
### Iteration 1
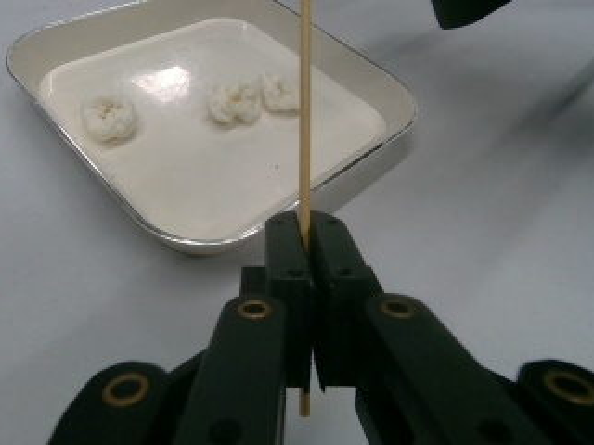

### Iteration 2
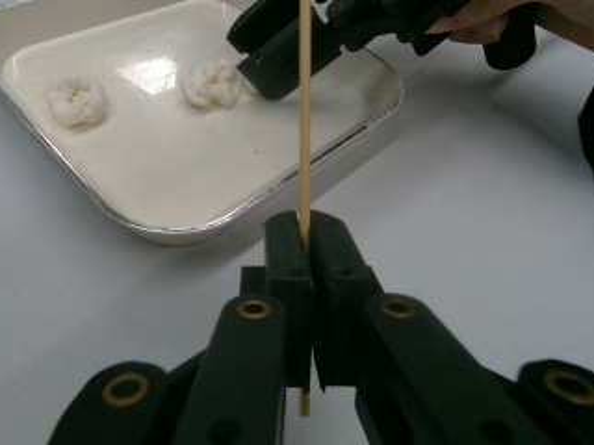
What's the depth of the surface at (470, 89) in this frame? 0.238 metres
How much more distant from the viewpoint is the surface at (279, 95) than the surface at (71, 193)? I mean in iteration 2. 0.042 metres
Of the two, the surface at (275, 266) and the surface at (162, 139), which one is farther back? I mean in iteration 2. the surface at (162, 139)
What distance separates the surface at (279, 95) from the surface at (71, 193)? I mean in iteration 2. 0.097 metres
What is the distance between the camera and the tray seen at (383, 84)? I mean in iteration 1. 0.214 metres
